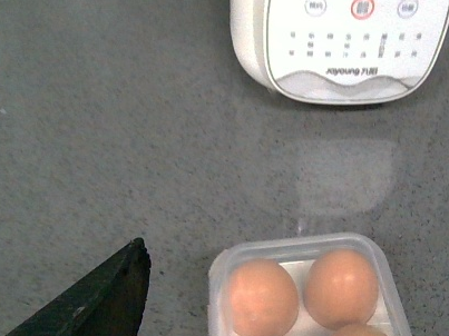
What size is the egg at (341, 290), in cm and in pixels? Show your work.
Real span ≈ 4.0 cm
Endpoints: (341, 249), (341, 326)
Apparent span = 326 − 249 = 77 px
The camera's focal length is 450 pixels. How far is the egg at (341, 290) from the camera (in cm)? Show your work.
Distance = focal length × real span / apparent span = 450 × 4.0 / 77 = 23.4 cm
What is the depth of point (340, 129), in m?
0.42
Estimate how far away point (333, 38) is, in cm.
36.4
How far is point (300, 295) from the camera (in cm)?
24.7
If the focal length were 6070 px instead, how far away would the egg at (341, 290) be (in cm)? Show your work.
Distance = focal length × real span / apparent span = 6070 × 4.0 / 77 = 315.3 cm
